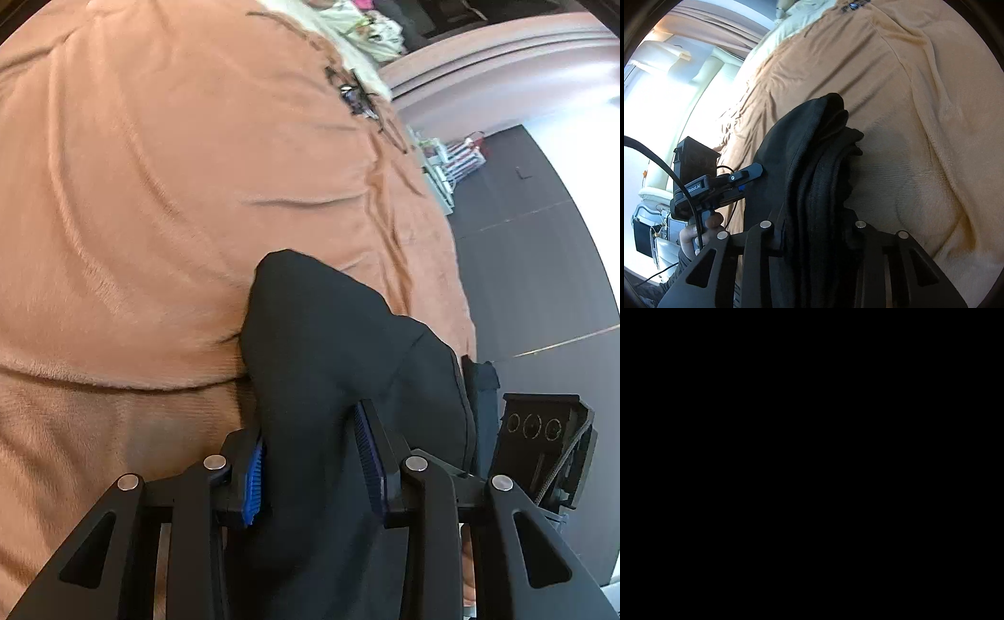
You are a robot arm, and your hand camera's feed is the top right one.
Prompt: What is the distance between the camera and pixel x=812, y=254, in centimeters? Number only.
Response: 8.0

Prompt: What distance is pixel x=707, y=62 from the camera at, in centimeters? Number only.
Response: 115.5

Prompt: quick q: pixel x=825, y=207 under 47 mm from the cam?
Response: No

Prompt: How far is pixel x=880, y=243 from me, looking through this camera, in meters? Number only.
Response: 0.061

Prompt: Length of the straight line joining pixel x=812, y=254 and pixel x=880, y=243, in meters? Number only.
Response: 0.043

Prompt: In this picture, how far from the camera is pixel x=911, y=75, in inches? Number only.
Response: 5.5

